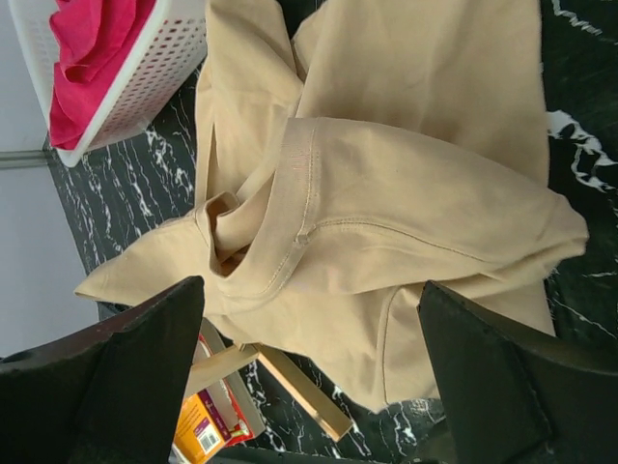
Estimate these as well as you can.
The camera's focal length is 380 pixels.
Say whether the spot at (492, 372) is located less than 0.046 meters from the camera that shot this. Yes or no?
No.
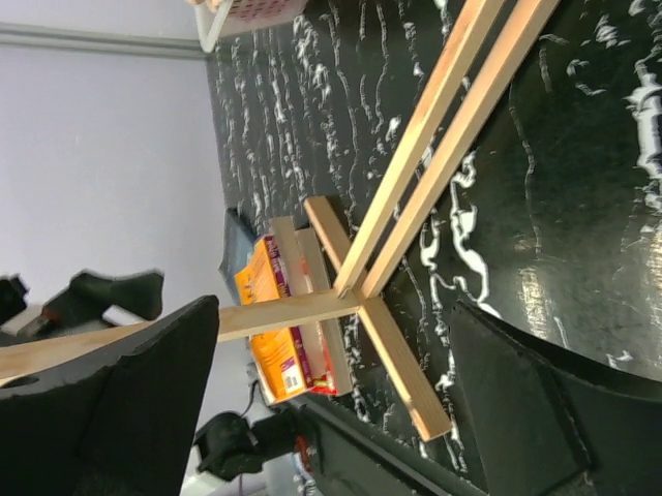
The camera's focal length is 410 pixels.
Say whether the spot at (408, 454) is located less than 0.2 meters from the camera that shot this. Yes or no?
No.
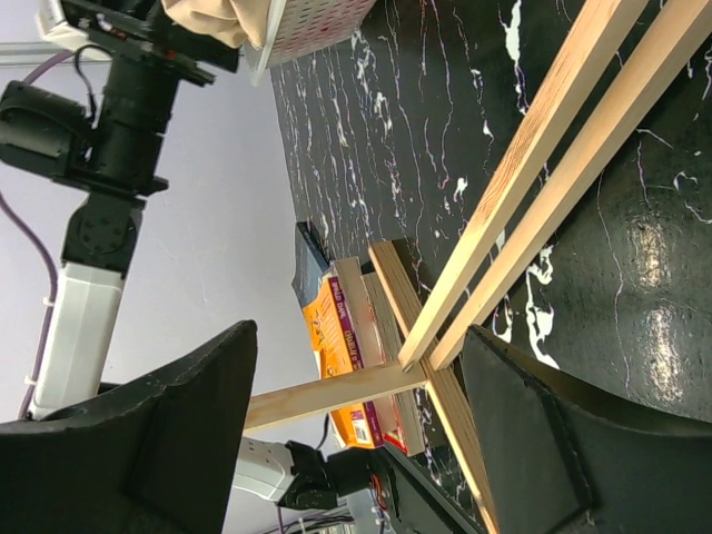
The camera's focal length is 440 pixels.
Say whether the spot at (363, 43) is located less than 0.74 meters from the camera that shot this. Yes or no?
Yes.
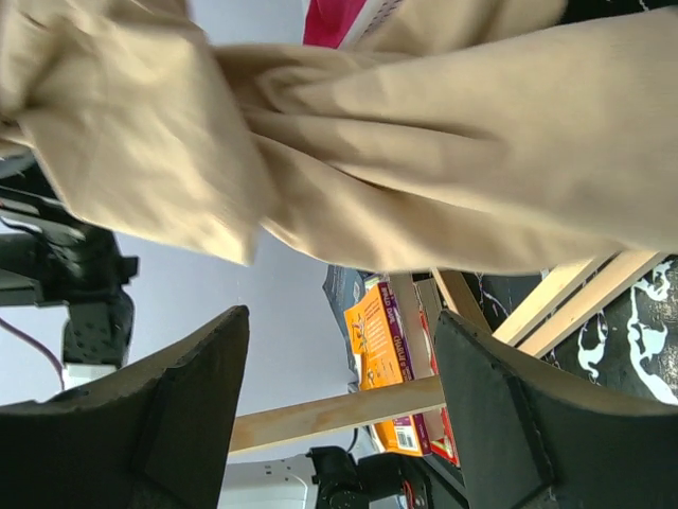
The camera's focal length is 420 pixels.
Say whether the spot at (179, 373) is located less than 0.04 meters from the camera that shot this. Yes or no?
No.
